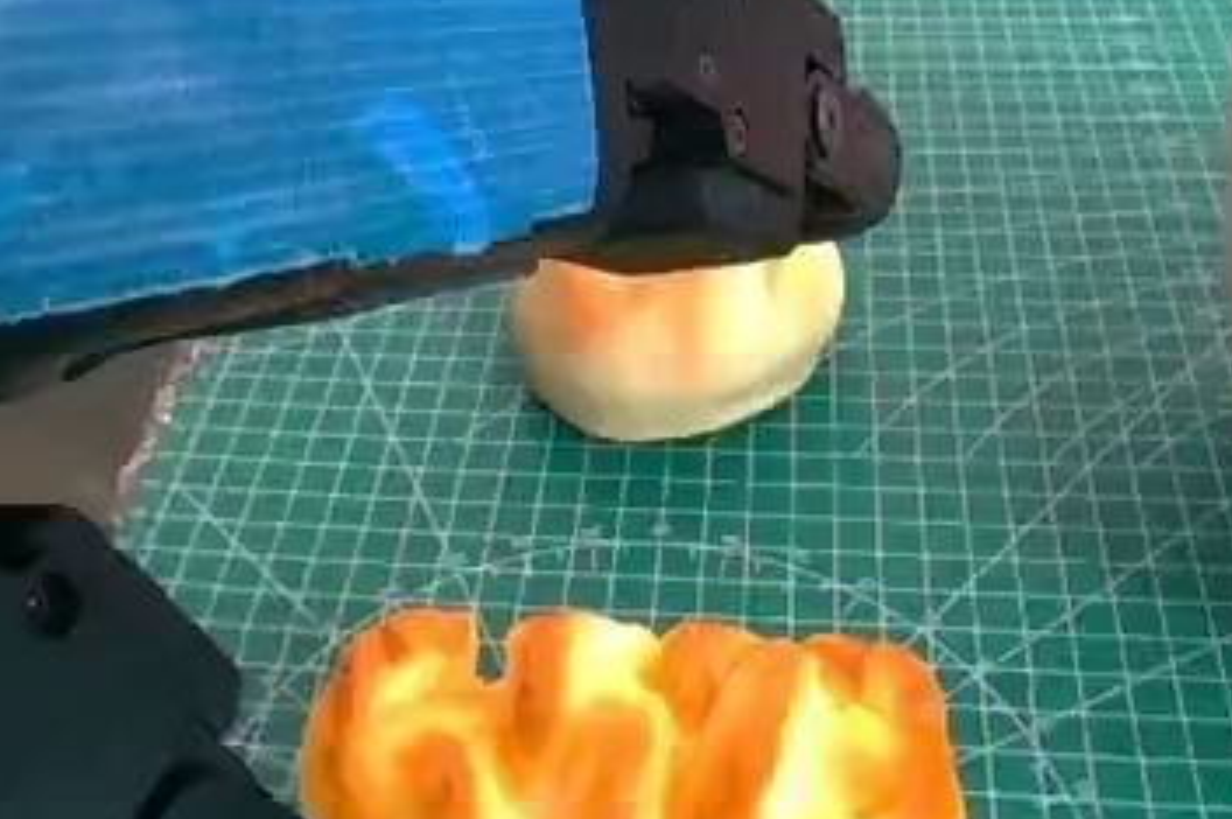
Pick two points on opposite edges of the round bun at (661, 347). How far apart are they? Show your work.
Real span ~ 7.5 cm
Opposite edges: (521, 357), (836, 336)
Apparent span = sqrt((836 - 521)**2 + (357 - 336)**2) = 316 px
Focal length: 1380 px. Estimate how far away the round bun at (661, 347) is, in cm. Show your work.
Depth = focal length * real span / apparent span = 1380 * 7.5 / 316 = 32.8 cm
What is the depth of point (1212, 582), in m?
0.295
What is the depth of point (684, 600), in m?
0.299
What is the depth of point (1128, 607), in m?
0.292
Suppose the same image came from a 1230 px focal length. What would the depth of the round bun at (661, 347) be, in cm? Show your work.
Depth = focal length * real span / apparent span = 1230 * 7.5 / 316 = 29.2 cm
